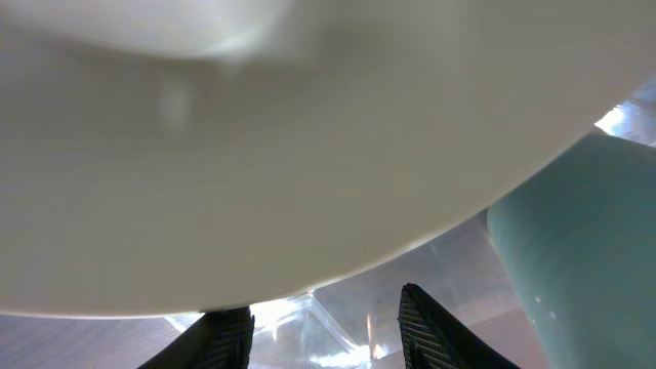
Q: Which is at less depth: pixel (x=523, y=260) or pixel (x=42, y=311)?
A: pixel (x=42, y=311)
